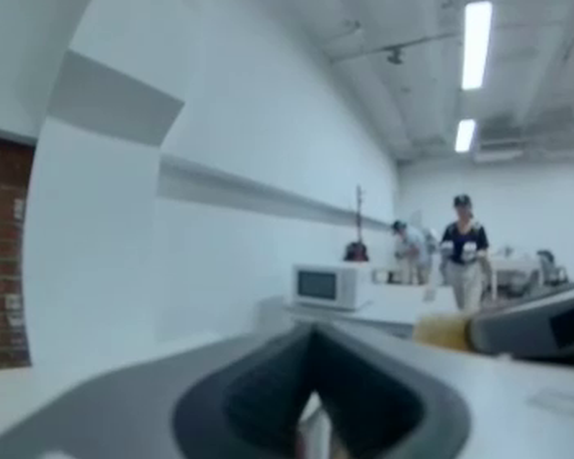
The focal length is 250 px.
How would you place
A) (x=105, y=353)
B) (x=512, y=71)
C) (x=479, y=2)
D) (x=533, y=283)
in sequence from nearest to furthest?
1. (x=105, y=353)
2. (x=479, y=2)
3. (x=512, y=71)
4. (x=533, y=283)

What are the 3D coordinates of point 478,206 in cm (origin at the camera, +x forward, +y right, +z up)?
(394.9, 368.2, 36.8)

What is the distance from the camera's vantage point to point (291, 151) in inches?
62.35

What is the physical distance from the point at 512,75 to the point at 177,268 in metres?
4.198

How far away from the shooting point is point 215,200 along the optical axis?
1.251m

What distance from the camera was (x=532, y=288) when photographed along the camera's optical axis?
289.3 cm

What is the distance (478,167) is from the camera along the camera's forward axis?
401.8cm

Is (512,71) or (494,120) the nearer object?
(512,71)

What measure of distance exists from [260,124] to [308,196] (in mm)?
641

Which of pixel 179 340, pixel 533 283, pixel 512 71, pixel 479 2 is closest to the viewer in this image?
pixel 179 340

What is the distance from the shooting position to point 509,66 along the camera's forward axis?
6.409 ft

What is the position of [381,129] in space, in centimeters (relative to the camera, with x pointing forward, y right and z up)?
(363.3, 154.6, 162.5)

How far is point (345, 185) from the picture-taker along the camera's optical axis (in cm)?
237.2

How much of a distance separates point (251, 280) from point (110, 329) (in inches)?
33.85

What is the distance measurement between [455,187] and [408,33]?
11.337ft

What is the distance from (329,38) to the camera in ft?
6.076

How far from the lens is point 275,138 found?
143.6cm

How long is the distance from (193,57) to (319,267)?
1.181 metres

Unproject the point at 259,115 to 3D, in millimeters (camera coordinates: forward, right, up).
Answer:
(1306, -166, 647)

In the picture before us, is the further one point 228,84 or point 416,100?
point 416,100

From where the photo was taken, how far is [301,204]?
6.374 feet

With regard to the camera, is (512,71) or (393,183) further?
(393,183)

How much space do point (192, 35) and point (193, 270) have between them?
1002 millimetres
